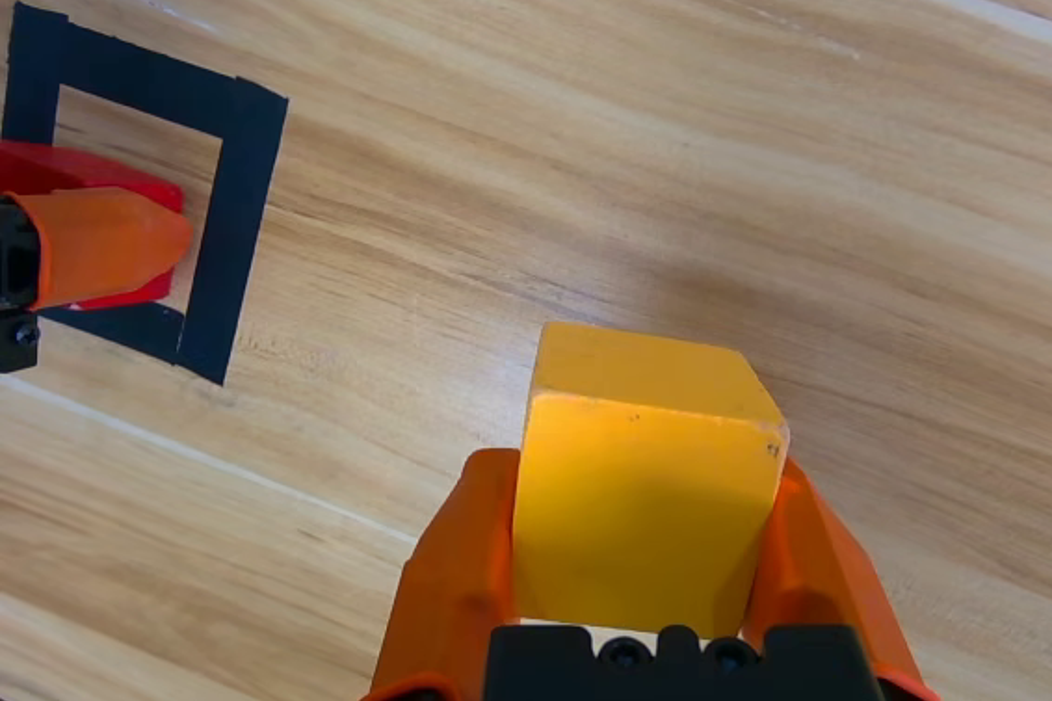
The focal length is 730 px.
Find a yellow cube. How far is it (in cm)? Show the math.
Position in the image: (655, 437)
Endpoints: (522, 466), (772, 501)
Size in pixels = sqrt((772 - 522)^2 + (501 - 466)^2) = 252 px
Actual size ≈ 4.1 cm
Distance = focal length * actual size / size in pixels = 730 * 4.1 / 252 = 11.9 cm
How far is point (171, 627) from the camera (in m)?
0.288
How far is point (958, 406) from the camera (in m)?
0.227
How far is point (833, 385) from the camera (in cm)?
23.1
